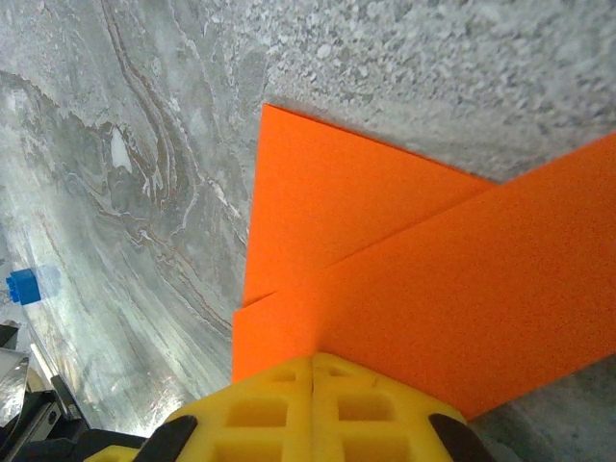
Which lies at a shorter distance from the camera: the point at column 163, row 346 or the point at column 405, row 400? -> The point at column 405, row 400.
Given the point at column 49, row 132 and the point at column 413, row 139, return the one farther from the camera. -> The point at column 49, row 132.
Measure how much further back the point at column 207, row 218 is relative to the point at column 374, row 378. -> 4.3 centimeters.
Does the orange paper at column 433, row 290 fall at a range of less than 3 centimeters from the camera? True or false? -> False.
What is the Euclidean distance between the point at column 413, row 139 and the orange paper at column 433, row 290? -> 2.6 centimeters.
